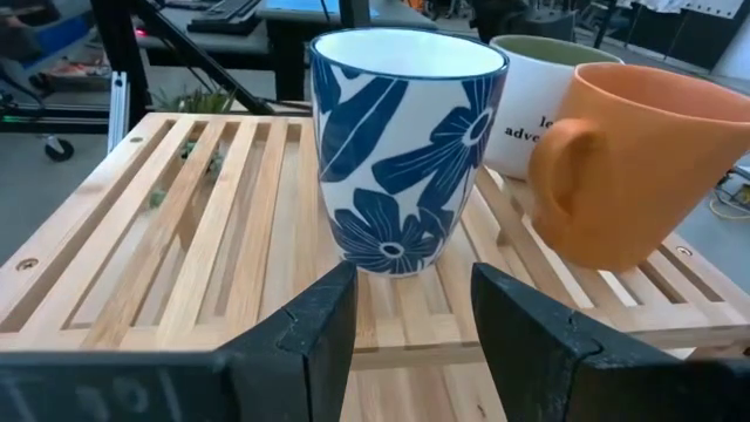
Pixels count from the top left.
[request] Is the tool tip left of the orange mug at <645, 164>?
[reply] yes
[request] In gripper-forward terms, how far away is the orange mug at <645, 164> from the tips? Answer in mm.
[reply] 78 millimetres
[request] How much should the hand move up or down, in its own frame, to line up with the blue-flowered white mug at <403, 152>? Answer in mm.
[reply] up: 26 millimetres
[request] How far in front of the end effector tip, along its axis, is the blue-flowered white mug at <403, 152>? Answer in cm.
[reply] 4.9 centimetres
